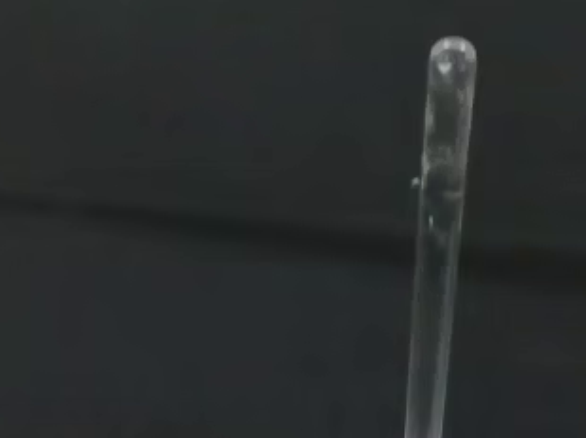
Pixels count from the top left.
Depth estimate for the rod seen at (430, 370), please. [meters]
Approx. 0.242 meters.
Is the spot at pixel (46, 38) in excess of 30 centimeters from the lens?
Yes.
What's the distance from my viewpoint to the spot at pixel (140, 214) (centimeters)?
Approx. 53.6 centimeters.
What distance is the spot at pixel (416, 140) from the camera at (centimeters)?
Approx. 57.1 centimeters.
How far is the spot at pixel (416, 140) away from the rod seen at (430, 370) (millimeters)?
Approx. 338 millimeters.
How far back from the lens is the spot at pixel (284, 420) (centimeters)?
Approx. 44.4 centimeters.
